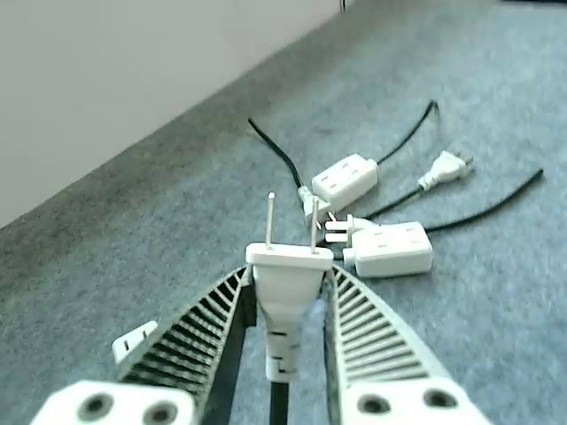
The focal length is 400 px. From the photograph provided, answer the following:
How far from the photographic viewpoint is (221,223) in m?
0.344

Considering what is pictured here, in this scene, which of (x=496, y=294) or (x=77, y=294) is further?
(x=77, y=294)

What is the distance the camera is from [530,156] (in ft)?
1.081

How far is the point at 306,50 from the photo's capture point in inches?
22.30

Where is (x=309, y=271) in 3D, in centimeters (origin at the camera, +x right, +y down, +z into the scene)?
(0.7, 1.7, 11.4)

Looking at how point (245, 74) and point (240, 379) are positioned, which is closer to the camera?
point (240, 379)

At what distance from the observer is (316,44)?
22.53 inches

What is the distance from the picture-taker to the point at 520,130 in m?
0.355

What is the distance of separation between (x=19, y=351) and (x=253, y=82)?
0.391 m

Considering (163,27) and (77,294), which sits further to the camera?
(163,27)

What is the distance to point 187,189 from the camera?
38.8 cm

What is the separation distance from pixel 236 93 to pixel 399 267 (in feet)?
1.123

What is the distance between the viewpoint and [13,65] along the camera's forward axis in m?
0.358

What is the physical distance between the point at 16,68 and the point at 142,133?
141mm

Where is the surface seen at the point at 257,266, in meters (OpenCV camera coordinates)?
(-0.007, 0.015, 0.113)

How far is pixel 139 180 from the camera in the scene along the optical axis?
41.8 centimetres

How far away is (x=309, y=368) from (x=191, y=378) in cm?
16.7
